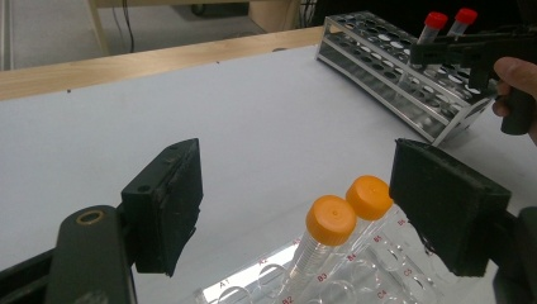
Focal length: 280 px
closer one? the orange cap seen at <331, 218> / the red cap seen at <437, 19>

The orange cap.

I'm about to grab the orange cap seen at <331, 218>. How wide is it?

0.8 inches.

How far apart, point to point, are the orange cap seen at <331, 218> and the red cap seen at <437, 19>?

12.0 inches.

